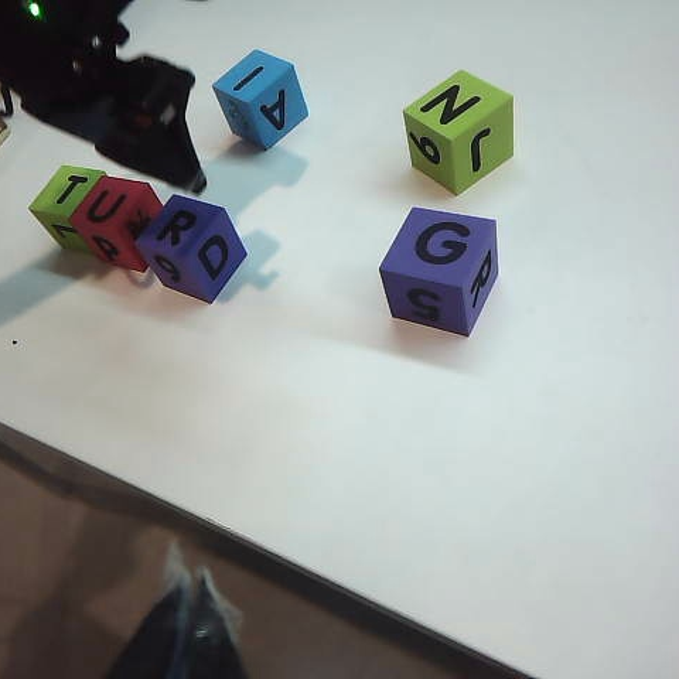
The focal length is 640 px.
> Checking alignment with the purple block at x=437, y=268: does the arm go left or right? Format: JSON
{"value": "right"}
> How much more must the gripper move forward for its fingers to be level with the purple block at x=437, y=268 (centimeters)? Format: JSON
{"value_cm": 27.1}
